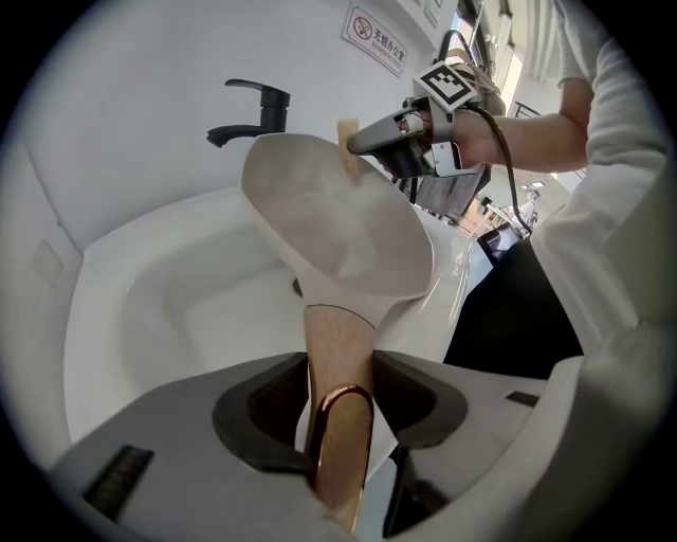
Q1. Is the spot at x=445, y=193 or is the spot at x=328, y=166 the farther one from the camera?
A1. My answer is the spot at x=445, y=193.

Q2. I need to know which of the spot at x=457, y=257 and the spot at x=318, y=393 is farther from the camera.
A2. The spot at x=457, y=257.

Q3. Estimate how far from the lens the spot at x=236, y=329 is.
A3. Depth: 0.140 metres.

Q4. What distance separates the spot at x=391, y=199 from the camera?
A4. Roughly 0.297 metres from the viewpoint.

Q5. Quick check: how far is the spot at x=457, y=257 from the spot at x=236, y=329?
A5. Looks like 0.396 metres.

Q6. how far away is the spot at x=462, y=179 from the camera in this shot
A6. About 0.600 metres from the camera.

